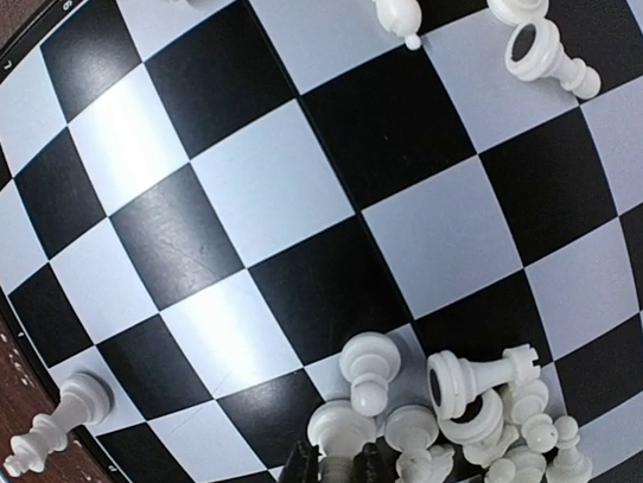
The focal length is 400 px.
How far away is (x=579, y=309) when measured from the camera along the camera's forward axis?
0.311ft

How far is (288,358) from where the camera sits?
108 millimetres

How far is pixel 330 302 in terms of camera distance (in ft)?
0.34

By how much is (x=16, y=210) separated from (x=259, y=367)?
3.86 inches

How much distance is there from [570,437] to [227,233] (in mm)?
118

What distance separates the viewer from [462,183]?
0.09m

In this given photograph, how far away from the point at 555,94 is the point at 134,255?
0.397 ft

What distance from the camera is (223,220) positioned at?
101 millimetres

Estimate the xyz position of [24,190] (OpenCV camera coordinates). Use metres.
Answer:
(-0.099, -0.017, 0.108)

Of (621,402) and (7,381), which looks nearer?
(621,402)

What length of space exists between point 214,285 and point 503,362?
79mm

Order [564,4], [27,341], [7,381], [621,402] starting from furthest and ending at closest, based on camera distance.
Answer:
[7,381] → [27,341] → [621,402] → [564,4]

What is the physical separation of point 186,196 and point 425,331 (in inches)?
2.82

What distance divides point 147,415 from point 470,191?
0.400ft

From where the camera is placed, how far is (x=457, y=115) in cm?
8.9

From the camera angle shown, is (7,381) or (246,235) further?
(7,381)

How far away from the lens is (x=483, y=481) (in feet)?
0.36

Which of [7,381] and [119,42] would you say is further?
[7,381]

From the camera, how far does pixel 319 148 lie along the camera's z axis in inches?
3.72

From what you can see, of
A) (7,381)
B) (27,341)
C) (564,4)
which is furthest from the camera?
(7,381)

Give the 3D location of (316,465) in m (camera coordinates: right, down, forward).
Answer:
(-0.001, 0.049, 0.079)

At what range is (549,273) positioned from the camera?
0.308 ft

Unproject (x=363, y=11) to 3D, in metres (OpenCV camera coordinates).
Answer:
(0.010, -0.055, 0.086)
